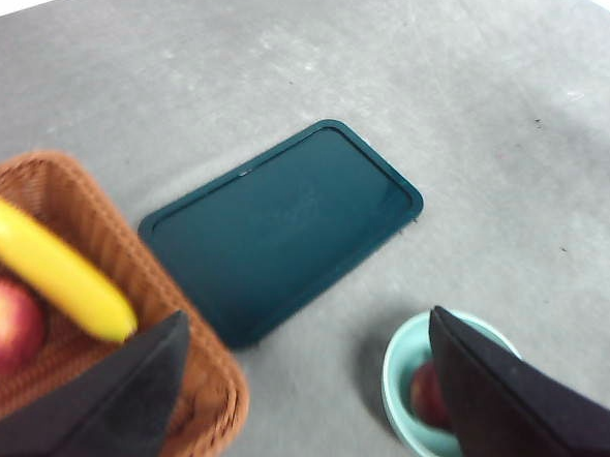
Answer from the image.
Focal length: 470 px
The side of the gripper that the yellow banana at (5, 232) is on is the left.
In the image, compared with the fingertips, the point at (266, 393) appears lower.
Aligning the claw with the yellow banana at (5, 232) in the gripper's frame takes 23.3 centimeters left and 7.1 centimeters down.
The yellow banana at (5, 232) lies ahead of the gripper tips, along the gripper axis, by 22.5 centimeters.
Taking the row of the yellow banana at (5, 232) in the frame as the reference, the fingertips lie below it.
